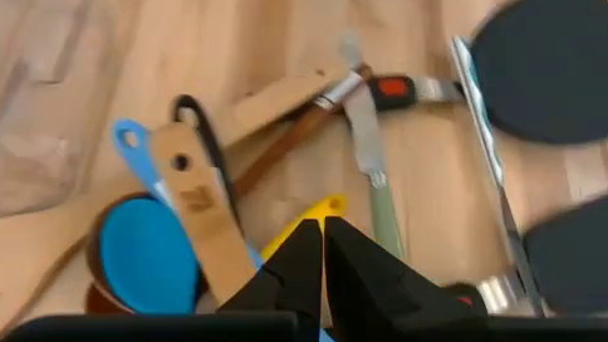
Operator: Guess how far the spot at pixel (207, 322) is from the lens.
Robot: 3cm
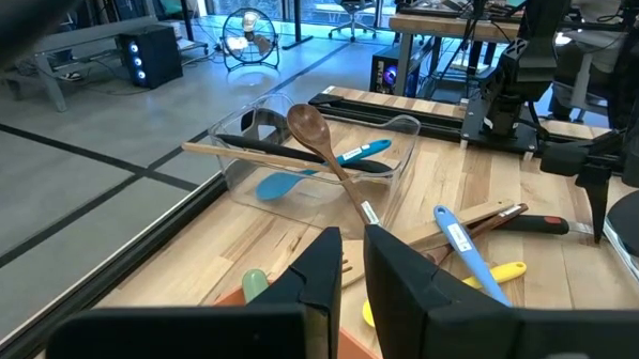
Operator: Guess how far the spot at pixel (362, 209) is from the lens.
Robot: 43cm
